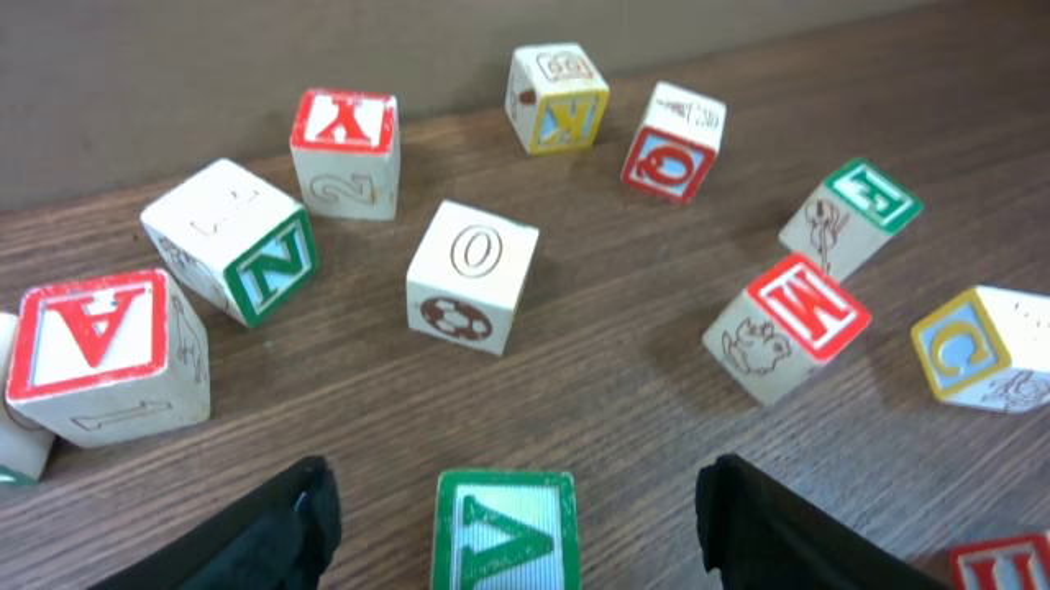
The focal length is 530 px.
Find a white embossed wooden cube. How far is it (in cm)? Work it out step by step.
Location: (471, 259)
Endpoints: (447, 338), (486, 213)
Size in the image = √((486 − 447)² + (338 − 213)²) = 131 px
Physical size ≈ 3.9 cm
Depth = focal length × physical size ÷ size in the image = 530 × 3.9 ÷ 131 = 15.8 cm
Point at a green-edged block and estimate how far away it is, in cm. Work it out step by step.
Location: (504, 521)
Endpoints: (435, 530), (576, 530)
Size in the image = 576 − 435 = 141 px
Physical size ≈ 2.9 cm
Depth = focal length × physical size ÷ size in the image = 530 × 2.9 ÷ 141 = 10.9 cm
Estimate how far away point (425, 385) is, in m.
0.156
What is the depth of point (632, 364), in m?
0.172
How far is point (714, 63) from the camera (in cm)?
28.7
